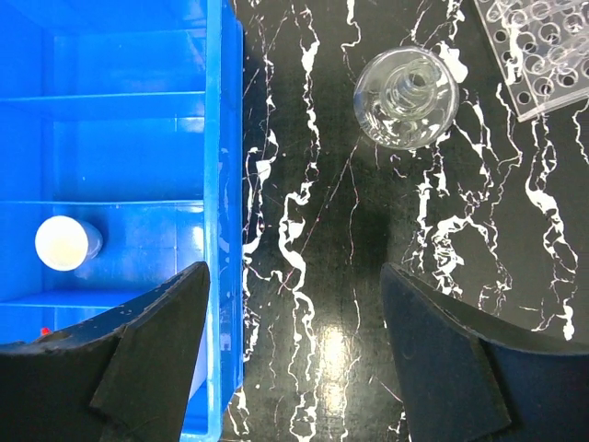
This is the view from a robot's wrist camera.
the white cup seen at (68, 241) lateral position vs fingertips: Left 7.5 inches
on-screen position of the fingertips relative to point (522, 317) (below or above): Above
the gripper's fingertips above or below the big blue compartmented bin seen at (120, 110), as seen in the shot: Below
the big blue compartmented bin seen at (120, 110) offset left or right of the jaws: Left 6.0 inches
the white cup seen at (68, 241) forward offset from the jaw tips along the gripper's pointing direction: 4.0 inches
